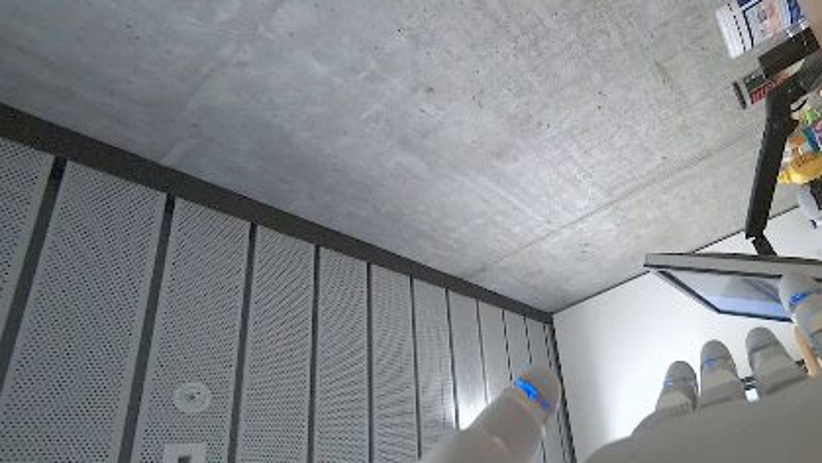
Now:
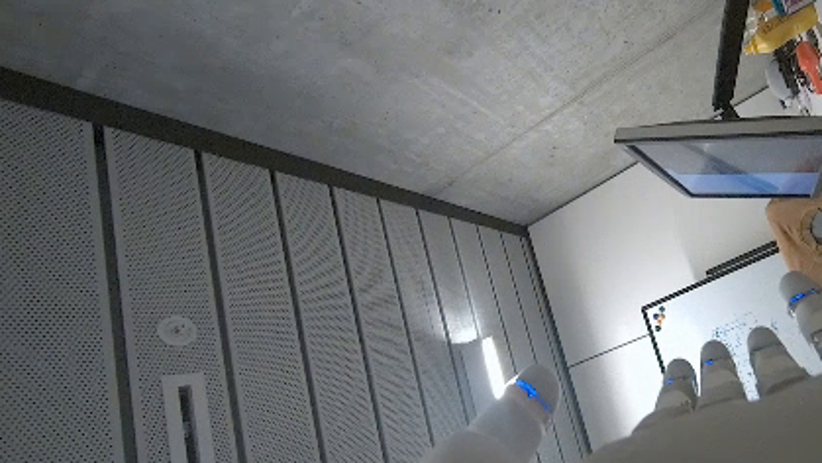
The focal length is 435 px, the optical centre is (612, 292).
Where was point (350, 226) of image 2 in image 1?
[380, 303]
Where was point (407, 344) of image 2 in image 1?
[414, 421]
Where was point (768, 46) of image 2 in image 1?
[801, 177]
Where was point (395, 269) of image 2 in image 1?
[416, 347]
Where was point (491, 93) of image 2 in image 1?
[532, 193]
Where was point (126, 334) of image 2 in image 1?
[142, 397]
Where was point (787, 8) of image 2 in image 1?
out of view
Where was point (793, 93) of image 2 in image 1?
out of view
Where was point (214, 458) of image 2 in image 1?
out of view
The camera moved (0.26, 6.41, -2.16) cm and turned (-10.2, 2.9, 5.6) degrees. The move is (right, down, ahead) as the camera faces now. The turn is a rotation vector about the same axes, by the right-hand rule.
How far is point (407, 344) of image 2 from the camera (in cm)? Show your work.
Same point in image 1: (414, 421)
Lens distortion: small, but non-square pixels can throw off triangulation
Depth by eye ~ 171.7 cm
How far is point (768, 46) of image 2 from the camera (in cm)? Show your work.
Same point in image 1: (801, 177)
Lens distortion: small, but non-square pixels can throw off triangulation
Depth by eye ~ 121.0 cm
